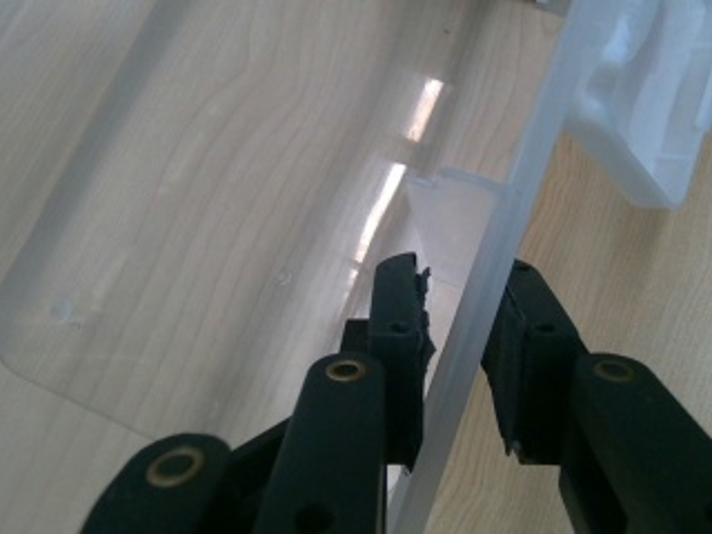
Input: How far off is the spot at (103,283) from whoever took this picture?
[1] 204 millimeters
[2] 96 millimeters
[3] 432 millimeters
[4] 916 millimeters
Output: [1]
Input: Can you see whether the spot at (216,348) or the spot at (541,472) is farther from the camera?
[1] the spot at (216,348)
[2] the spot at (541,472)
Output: [1]
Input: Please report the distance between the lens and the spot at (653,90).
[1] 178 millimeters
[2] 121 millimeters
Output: [2]
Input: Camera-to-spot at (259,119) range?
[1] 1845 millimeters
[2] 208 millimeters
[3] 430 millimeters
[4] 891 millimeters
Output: [2]
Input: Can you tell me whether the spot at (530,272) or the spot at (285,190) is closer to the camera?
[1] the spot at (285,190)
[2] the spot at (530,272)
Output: [2]
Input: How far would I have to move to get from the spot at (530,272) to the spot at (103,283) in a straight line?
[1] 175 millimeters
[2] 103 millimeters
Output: [1]
